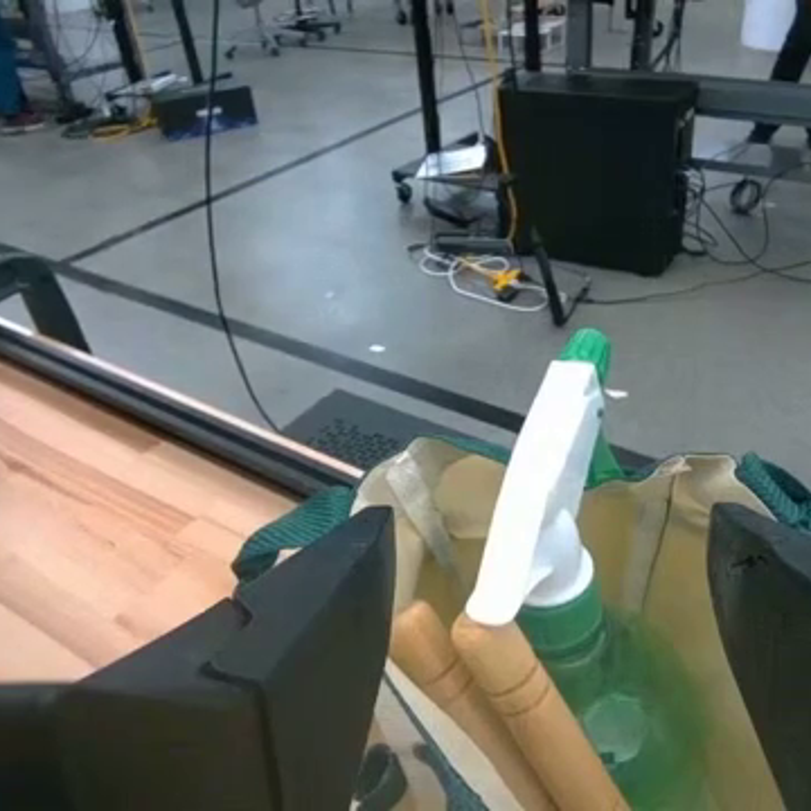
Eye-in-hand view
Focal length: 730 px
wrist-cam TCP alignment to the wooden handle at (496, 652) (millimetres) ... left: 9, down: 61
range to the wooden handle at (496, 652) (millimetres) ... 176
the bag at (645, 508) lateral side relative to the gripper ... right
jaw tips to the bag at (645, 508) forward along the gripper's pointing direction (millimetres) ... 95
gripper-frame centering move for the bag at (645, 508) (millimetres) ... right: 36, down: 46
